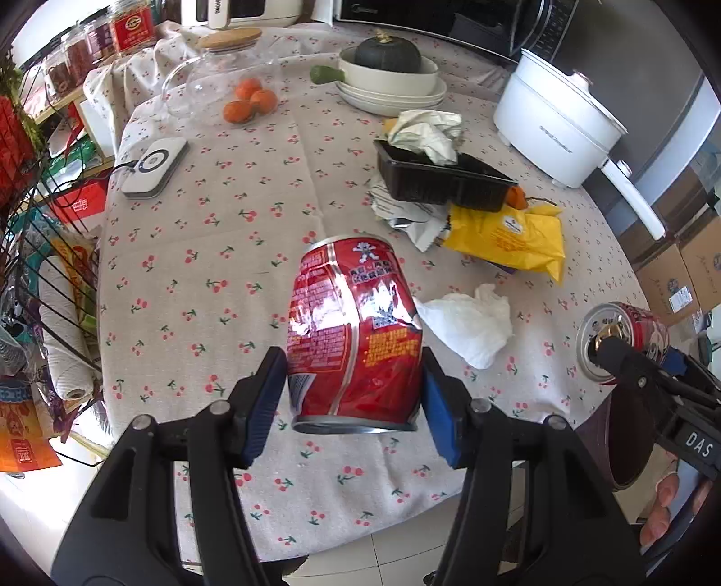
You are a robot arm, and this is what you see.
Q: Compare the depth of the dark squash @ x=387, y=56 and the yellow snack bag @ x=509, y=239. Which is farther?
a: the dark squash b: the yellow snack bag
A: a
Q: Say how far the white charger @ x=155, y=167 is from the white electric pot @ x=554, y=130.
a: 281 mm b: 542 mm
A: b
Q: ok so the white charger @ x=155, y=167 and the black plastic tray @ x=440, y=180, which one is further away from the camera in this shot
a: the white charger b: the black plastic tray
A: a
Q: Tell me how far into the scene the white tissue @ x=472, y=326 sits, measured from the camera.
a: 291 mm b: 191 mm c: 442 mm d: 673 mm
A: b
Q: farther from camera: the dented red drink can @ x=353, y=332 or the cherry-print tablecloth @ x=216, y=253?
a: the cherry-print tablecloth b: the dented red drink can
A: a
Q: Looking at this photo, would you say the surface at x=211, y=68 is nearer to the camera than the surface at x=536, y=116?
a: Yes b: No
A: a
